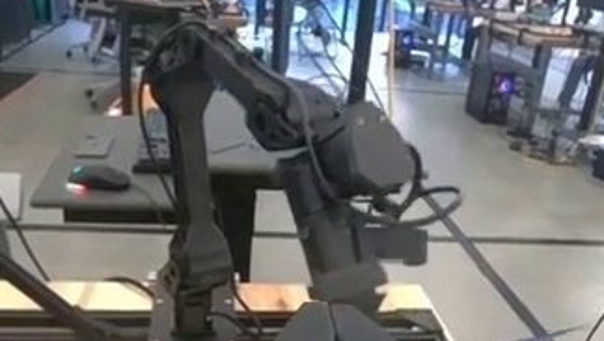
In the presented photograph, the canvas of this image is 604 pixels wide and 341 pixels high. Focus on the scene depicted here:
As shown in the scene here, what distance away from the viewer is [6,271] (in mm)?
771

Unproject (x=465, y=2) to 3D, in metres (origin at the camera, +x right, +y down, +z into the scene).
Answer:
(1.466, -1.499, 5.657)

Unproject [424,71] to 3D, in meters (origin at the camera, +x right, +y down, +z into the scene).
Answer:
(1.273, -1.020, 6.501)

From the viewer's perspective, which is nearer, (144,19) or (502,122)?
(144,19)

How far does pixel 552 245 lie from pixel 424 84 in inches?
138.74

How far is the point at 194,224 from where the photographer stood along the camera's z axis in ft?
2.65

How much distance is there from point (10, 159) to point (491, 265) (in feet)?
9.34

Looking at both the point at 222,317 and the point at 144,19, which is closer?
the point at 222,317

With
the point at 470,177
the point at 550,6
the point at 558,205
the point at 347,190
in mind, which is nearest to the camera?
the point at 347,190

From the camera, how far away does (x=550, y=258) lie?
321.0cm

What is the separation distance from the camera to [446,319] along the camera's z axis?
8.420 feet

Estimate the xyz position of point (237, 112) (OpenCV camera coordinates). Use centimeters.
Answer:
(-15.9, -13.9, 150.0)

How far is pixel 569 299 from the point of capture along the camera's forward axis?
2.83 metres

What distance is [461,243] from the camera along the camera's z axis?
328.6cm

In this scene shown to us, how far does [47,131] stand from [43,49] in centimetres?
240.0

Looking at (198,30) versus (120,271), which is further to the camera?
(120,271)

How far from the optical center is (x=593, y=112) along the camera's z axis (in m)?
4.71

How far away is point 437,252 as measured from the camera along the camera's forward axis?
3.14 meters

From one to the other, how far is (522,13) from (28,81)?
14.248ft

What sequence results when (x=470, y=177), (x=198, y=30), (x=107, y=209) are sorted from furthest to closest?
(x=470, y=177)
(x=107, y=209)
(x=198, y=30)

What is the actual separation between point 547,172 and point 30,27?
514.8 cm

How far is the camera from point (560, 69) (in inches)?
212.02

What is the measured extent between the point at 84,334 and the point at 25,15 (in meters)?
6.17
